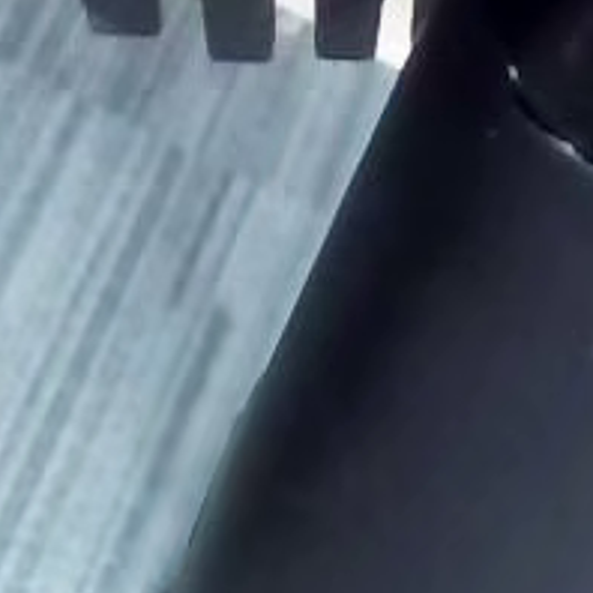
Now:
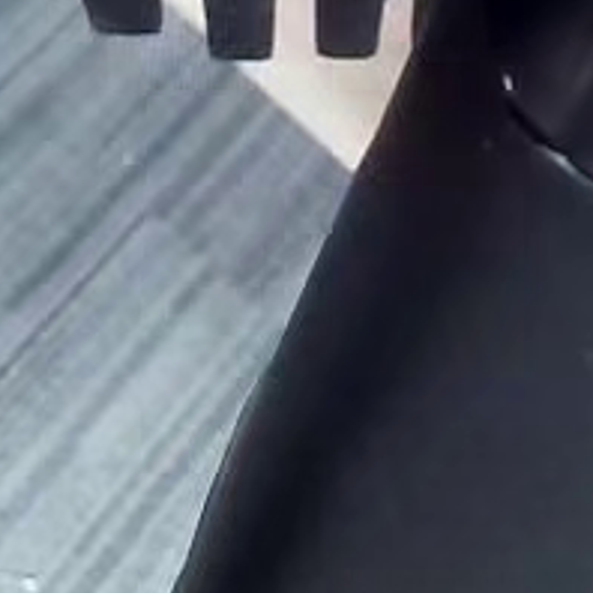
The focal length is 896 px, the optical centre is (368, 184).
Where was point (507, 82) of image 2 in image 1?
on the gripper
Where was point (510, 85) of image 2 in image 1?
on the gripper
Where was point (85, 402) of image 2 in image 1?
out of view
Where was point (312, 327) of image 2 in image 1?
on the gripper
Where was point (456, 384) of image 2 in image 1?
on the gripper
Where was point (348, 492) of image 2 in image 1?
on the gripper
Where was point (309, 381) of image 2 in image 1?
on the gripper
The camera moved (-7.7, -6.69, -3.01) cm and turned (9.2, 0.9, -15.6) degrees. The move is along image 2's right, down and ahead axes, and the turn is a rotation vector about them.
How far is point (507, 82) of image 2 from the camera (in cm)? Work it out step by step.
Match in image 1: it moves with the camera, so can't triangulate
Depth by eye ≈ 5.2 cm
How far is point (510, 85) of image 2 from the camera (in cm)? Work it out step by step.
Match in image 1: it moves with the camera, so can't triangulate
Depth by eye ≈ 5.2 cm
